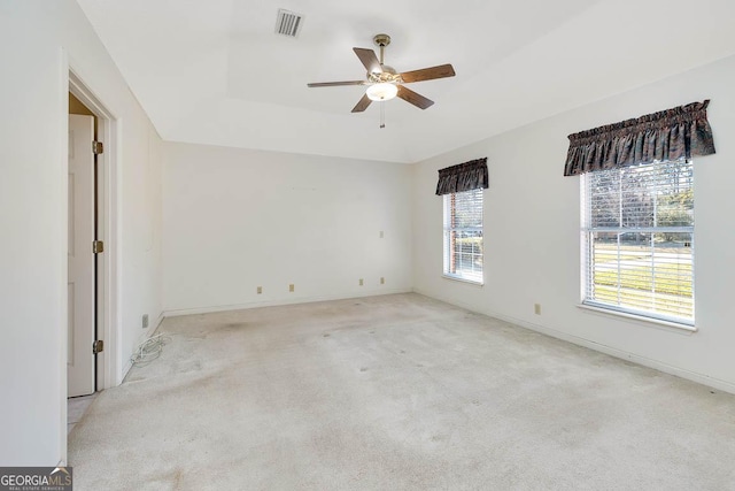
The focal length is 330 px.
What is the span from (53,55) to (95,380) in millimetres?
2232

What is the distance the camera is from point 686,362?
8.87ft

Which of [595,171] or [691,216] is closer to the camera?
[691,216]

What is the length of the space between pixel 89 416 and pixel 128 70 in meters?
2.77

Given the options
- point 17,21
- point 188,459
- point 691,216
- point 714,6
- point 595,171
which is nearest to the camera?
point 17,21

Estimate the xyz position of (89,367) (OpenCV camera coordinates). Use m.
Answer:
(-2.11, 0.92, 2.50)

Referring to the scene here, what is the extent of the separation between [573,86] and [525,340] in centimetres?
265

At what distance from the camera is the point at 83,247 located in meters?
2.49

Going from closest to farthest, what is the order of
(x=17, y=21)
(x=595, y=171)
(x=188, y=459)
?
(x=17, y=21), (x=188, y=459), (x=595, y=171)

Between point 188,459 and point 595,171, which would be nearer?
point 188,459

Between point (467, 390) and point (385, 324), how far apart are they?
186 cm

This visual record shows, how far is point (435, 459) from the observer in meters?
1.78

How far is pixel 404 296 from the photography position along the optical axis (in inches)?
239

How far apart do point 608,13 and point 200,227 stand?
5143 mm

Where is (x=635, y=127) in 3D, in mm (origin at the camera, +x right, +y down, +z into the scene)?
(2411, -1064, 2963)

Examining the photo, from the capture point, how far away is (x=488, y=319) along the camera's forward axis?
4512mm

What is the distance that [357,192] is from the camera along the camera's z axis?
598cm

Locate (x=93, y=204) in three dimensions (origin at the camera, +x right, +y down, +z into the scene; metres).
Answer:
(-2.09, -0.32, 2.52)

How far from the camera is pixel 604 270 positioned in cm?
338

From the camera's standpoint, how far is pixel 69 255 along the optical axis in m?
2.46

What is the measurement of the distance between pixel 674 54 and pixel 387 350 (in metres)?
3.49

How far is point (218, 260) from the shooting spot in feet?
16.5

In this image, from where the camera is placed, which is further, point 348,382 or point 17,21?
point 348,382
